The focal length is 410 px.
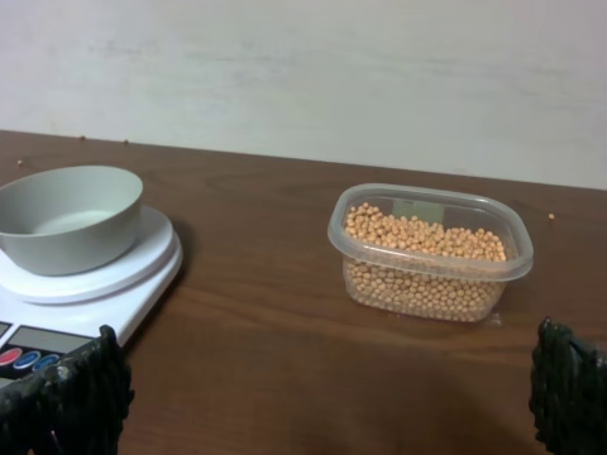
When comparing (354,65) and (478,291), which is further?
(354,65)

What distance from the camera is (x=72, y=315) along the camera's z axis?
0.306 meters

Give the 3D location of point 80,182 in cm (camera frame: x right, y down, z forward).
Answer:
(-20.3, -4.1, 38.1)

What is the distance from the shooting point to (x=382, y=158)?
60.8 centimetres

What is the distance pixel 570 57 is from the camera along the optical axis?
494mm

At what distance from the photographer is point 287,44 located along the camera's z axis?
0.553 metres

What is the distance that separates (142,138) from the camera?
26.32 inches

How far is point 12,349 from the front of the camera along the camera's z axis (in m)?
0.285

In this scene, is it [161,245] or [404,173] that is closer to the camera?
[161,245]

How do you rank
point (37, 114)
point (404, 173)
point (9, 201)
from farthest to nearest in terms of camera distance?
point (37, 114)
point (404, 173)
point (9, 201)

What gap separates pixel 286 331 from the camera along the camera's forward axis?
32.2 centimetres

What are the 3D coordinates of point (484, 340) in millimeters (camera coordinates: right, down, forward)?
(140, 87, 309)

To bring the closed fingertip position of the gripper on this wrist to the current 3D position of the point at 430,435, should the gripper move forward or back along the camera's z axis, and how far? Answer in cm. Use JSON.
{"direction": "forward", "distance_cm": 15.2}

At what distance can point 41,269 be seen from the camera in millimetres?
311

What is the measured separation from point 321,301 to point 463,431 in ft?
0.476

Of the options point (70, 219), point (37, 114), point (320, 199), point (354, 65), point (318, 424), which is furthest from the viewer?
point (37, 114)

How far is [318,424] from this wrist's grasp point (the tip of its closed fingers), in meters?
0.183

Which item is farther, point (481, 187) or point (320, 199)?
point (481, 187)

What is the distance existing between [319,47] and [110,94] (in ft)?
1.094

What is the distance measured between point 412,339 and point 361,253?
80 mm

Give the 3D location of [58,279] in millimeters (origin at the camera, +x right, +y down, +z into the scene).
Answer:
(-184, 40, 317)

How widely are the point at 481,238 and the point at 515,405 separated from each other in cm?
14.1

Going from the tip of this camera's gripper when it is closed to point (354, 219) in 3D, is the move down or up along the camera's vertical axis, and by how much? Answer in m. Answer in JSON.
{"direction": "up", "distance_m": 0.041}

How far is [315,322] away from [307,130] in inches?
13.98

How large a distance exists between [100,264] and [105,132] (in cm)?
42.8

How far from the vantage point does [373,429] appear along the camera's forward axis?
9.91 inches

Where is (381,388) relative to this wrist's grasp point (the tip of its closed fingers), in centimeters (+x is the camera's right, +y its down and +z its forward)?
(4.9, 7.5, 18.1)
